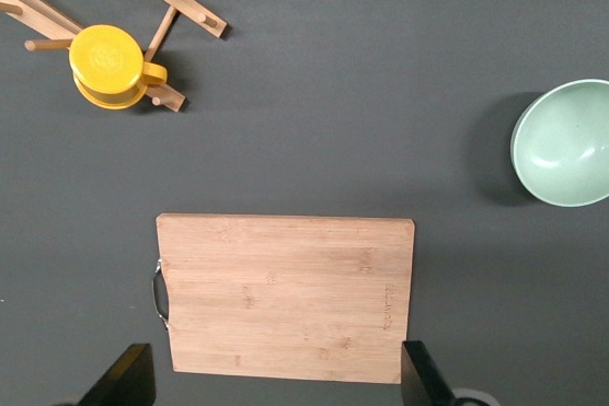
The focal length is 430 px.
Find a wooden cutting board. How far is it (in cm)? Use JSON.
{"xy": [278, 297], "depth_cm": 56.7}
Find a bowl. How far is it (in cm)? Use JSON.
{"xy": [581, 136], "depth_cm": 48.0}
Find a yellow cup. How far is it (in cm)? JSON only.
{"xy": [113, 76], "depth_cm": 41.2}
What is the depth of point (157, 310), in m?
0.599
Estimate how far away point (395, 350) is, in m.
0.576
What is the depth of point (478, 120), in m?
0.496
